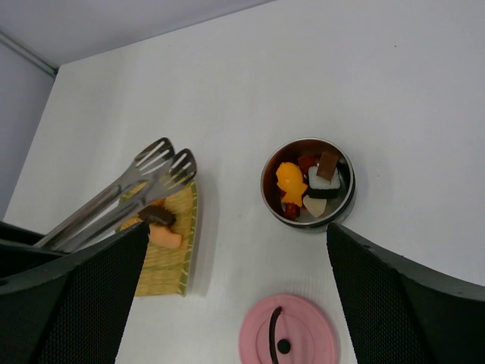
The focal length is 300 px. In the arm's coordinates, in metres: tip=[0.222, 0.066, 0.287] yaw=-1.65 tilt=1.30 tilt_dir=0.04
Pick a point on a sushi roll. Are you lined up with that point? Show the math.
Sushi roll: at (320, 189)
Going straight down, the gripper lands at: (324, 277)
Gap right in the image ≈ 0.013 m
Gap up in the image ≈ 0.108 m
Image right, in the arm's axes = (cos(yaw), sin(yaw)) = (cos(-1.65), sin(-1.65)) = (-0.079, -0.997)
Image up, in the arm's axes = (-sin(yaw), cos(yaw)) = (0.997, -0.079)
Move = gap right · image right + gap up · image up = 0.013 · (-0.079, -0.997) + 0.108 · (0.997, -0.079) = (0.107, -0.021) m
Target = tip + move = (0.222, 0.066) + (0.107, -0.021) = (0.329, 0.045) m
Length of the move = √(0.107² + (-0.021)²) = 0.109 m
Lined up (within 0.02 m)? 0.109 ≥ 0.02, so no
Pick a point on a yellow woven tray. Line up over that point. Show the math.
Yellow woven tray: at (164, 276)
Going straight down, the gripper lands at: (324, 277)
Gap right in the image ≈ -0.238 m
Gap up in the image ≈ 0.009 m
Image right, in the arm's axes = (cos(yaw), sin(yaw)) = (cos(-1.65), sin(-1.65)) = (-0.079, -0.997)
Image up, in the arm's axes = (-sin(yaw), cos(yaw)) = (0.997, -0.079)
Move = gap right · image right + gap up · image up = -0.238 · (-0.079, -0.997) + 0.009 · (0.997, -0.079) = (0.028, 0.237) m
Target = tip + move = (0.222, 0.066) + (0.028, 0.237) = (0.250, 0.303) m
Length of the move = √(0.028² + 0.237²) = 0.239 m
Lined up to begin with (within 0.02 m)? 0.239 ≥ 0.02, so no
